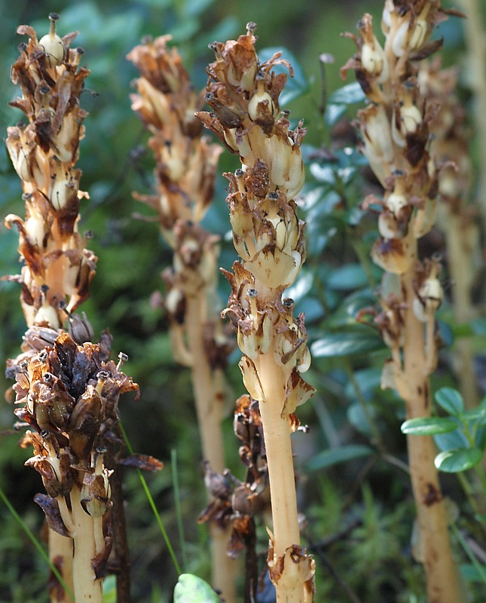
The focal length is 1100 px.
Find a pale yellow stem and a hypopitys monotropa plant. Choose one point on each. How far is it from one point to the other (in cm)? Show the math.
Pale yellow stem: pixel (279, 454), depth ≈ 24.0 cm
Hypopitys monotropa plant: pixel (265, 277), depth ≈ 23.5 cm
Difference in the image plane ≈ 3.9 cm
Depth difference = 24.0 − 23.5 = 0.5 cm
Straight-line distance = √(difference in the image plane² + depth difference²) = √(3.9² + 0.5²) = 3.9 cm
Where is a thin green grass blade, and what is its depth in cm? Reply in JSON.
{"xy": [153, 505], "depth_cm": 25.6}
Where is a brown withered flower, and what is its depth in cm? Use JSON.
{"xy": [50, 176], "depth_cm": 26.1}
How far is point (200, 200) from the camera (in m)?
0.332
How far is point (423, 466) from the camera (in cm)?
29.0
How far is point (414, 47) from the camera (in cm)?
27.3
